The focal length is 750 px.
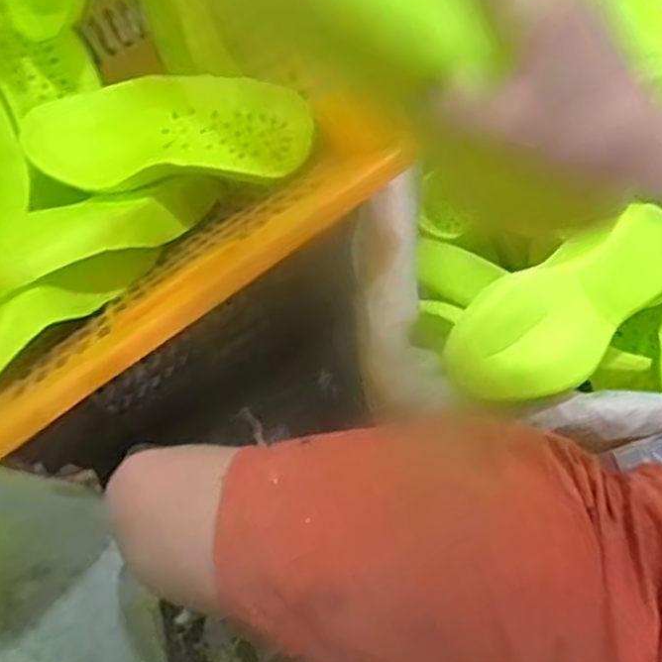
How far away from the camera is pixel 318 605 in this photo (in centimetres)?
44.0

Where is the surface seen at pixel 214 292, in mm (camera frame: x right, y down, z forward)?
(-95, -31, 621)

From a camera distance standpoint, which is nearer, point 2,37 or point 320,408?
point 2,37

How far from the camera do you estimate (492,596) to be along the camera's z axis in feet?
1.396

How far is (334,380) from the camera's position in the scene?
3.508ft

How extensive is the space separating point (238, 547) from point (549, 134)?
296 millimetres

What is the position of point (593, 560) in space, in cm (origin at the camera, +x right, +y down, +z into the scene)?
(15.4, 13.5, 42.6)

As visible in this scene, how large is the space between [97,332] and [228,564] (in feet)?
0.847

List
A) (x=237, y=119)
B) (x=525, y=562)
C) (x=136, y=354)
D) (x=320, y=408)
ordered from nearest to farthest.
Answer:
(x=525, y=562) → (x=136, y=354) → (x=237, y=119) → (x=320, y=408)

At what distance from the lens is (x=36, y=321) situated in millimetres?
697

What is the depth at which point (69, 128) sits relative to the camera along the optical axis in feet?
2.596

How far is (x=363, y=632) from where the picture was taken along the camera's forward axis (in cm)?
44.0

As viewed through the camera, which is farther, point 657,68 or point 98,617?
point 657,68

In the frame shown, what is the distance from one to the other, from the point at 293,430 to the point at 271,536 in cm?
62.0

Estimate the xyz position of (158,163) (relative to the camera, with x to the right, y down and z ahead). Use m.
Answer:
(-0.174, -0.170, 0.773)

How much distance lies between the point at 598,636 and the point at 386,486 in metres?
0.148

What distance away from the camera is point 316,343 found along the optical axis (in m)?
1.060

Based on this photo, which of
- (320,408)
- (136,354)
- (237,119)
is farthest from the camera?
(320,408)

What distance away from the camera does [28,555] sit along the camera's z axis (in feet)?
2.115

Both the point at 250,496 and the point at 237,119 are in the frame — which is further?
the point at 237,119

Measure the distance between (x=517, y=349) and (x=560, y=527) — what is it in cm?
24.2

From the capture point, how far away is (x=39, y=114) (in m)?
0.791
